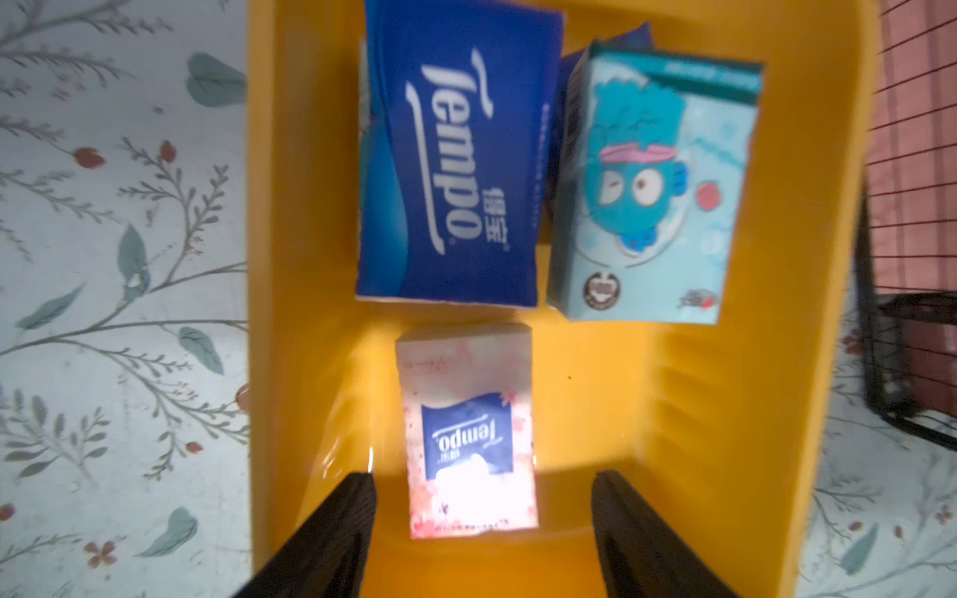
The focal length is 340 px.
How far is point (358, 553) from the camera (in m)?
0.086
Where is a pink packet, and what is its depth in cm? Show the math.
Location: (463, 368)
Edge pixels: (406, 435), (531, 426)
Size in the image = √((531 − 406)² + (435 − 426)²) = 125 px
Real size ≈ 4.6 cm
Distance from the camera = focal length × real size ÷ size in the image = 340 × 4.6 ÷ 125 = 12.5 cm
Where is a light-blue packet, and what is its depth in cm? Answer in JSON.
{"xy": [663, 113], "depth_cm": 9.1}
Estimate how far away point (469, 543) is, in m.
0.150
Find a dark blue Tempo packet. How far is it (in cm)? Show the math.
Location: (463, 61)
Edge pixels: (362, 146), (546, 155)
Size in the image = √((546 − 362)² + (155 − 146)²) = 184 px
Real size ≈ 4.8 cm
Distance from the camera = focal length × real size ÷ size in the image = 340 × 4.8 ÷ 184 = 8.9 cm
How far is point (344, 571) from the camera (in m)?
0.081
